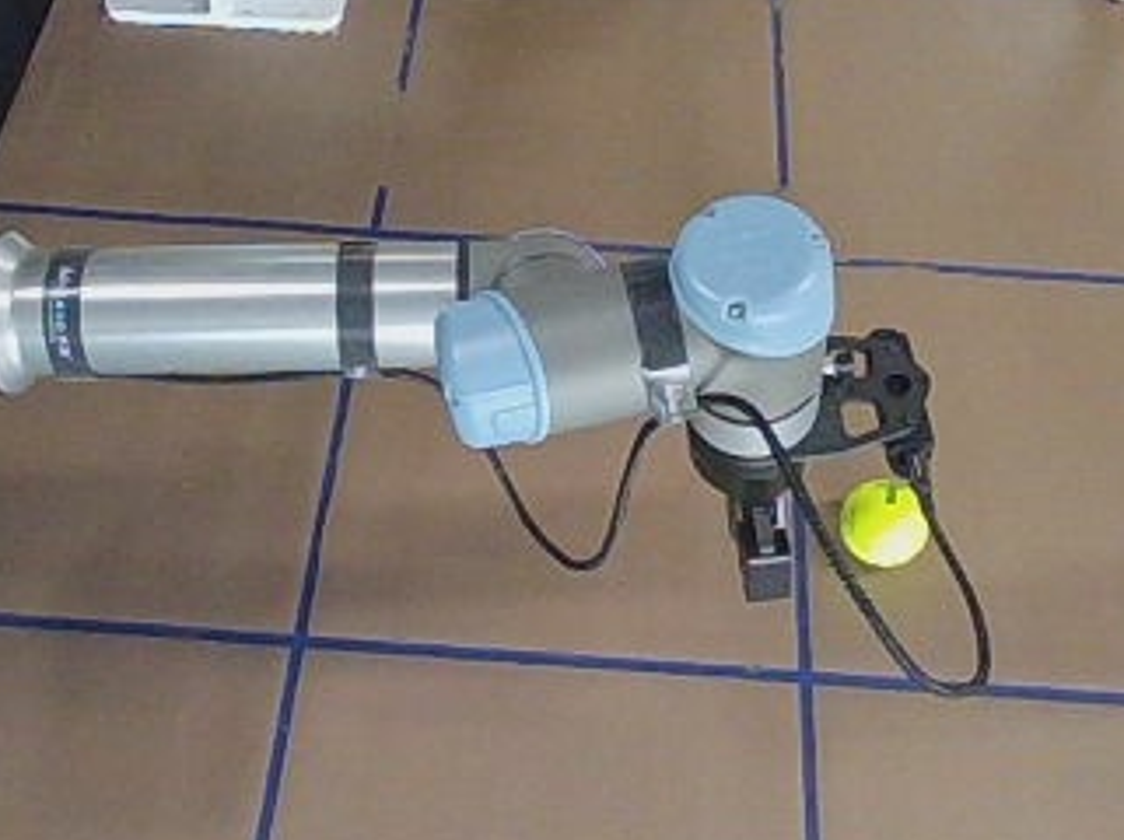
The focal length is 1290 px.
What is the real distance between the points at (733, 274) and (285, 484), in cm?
62.0
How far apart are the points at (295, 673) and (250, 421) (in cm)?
23.1
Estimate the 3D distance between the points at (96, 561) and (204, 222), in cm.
35.4
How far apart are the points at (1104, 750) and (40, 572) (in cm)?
84.5
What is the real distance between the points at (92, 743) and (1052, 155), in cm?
103.3
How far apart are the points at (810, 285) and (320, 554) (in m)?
0.606
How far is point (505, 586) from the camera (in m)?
1.048
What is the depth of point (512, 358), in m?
0.610
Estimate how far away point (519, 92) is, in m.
1.354
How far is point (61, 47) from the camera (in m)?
1.392
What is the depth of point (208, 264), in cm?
73.5
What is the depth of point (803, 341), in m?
0.609
